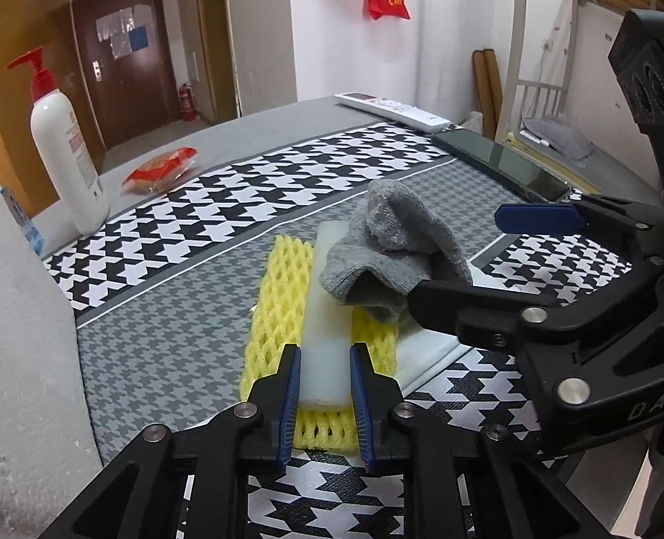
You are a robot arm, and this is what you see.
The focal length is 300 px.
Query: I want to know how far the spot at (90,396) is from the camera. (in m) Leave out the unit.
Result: 0.12
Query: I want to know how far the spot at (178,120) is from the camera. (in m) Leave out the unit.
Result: 2.97
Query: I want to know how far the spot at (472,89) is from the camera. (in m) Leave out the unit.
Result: 1.72
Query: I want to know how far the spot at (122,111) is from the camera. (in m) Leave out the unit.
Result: 2.47
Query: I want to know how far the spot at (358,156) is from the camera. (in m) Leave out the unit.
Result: 0.29
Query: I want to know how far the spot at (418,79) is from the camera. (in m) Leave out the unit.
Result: 1.43
